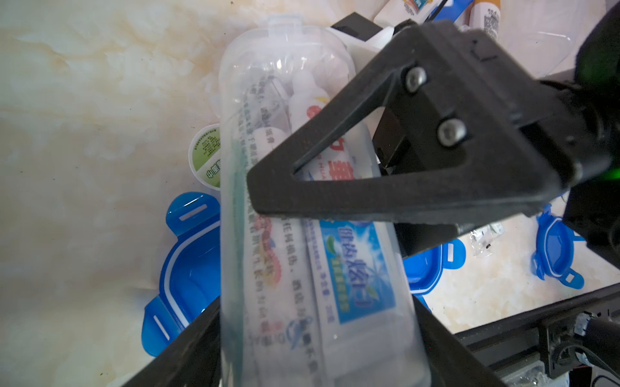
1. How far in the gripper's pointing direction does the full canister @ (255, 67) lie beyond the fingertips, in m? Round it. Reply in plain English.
Along the tool axis, the full canister @ (255, 67) sits beyond the tool tip by 0.05 m.
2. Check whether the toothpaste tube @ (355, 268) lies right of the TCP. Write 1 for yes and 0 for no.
1
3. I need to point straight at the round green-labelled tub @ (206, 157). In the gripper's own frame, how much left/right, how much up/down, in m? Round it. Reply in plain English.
The alignment correction needed for the round green-labelled tub @ (206, 157) in the tool frame is 0.08 m to the left and 0.03 m up.
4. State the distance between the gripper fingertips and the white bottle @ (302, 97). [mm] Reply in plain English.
The gap between the jaw tips and the white bottle @ (302, 97) is about 85 mm.
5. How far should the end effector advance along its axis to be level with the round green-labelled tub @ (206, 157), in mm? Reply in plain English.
The approach depth from the fingertips to the round green-labelled tub @ (206, 157) is about 89 mm.
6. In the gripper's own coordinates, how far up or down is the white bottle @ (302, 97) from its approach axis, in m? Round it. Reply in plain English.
The up/down offset of the white bottle @ (302, 97) from the tool axis, in the gripper frame, is 0.08 m up.
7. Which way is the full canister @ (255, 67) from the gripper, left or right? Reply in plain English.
In this image, the full canister @ (255, 67) sits on the gripper's left.
